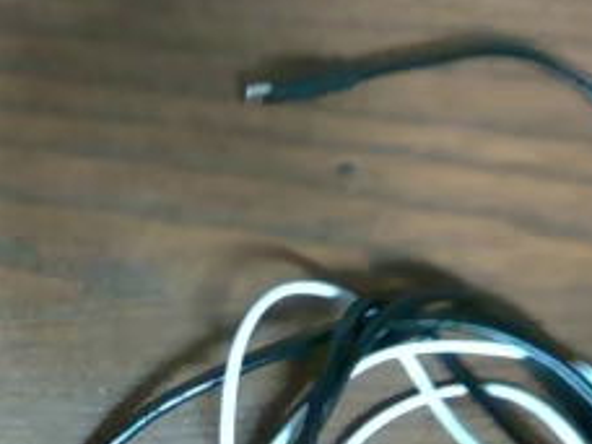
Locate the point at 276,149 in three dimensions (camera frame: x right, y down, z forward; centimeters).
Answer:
(-0.6, -2.0, 23.7)

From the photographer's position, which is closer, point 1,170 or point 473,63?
point 1,170

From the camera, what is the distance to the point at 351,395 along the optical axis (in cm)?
23.5

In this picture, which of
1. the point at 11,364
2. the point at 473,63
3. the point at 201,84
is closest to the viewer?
the point at 11,364

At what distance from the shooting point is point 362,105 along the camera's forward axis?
0.806ft

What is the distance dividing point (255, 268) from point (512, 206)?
7.8 cm

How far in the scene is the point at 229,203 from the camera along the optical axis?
232 millimetres

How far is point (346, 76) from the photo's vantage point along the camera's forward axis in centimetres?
24.4

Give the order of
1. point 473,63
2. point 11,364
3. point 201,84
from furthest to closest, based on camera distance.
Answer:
point 473,63 → point 201,84 → point 11,364

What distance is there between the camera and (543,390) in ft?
0.823

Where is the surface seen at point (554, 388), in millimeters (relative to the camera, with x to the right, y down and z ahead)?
(70, 46, 249)

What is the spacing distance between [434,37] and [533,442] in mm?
118

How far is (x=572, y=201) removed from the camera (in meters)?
0.261

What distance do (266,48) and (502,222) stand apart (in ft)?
0.276

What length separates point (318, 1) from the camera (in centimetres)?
24.6

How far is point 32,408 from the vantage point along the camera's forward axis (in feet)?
0.692

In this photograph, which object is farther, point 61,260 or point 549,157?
point 549,157

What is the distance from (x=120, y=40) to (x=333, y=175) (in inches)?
2.76

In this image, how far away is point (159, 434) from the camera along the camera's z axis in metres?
0.219

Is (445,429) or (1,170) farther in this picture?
(445,429)

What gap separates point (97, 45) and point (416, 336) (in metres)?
0.118

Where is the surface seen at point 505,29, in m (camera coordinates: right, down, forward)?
(0.061, -0.057, 0.261)

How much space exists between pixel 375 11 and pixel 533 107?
0.055 m
